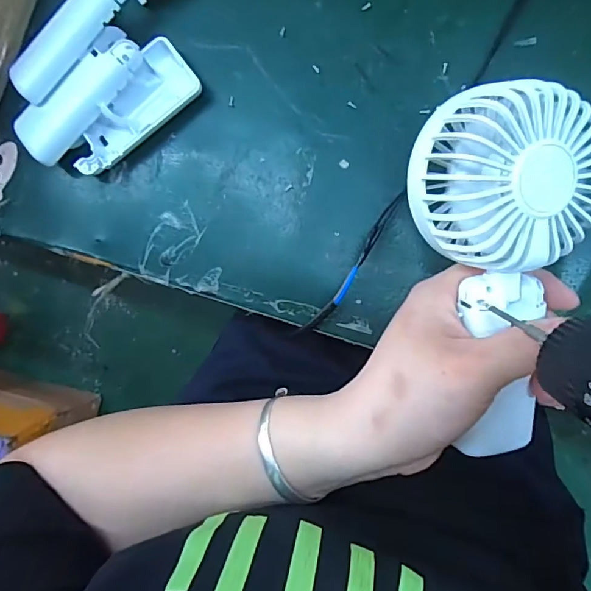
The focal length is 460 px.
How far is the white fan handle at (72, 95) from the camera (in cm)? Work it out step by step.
Opposite edges: (135, 42), (27, 151)
True span ≈ 9.8 cm
Span in the image = √((135 - 27)² + (151 - 42)²) = 153 px
Distance = focal length · true span / span in the image = 460 · 9.8 / 153 = 29.5 cm
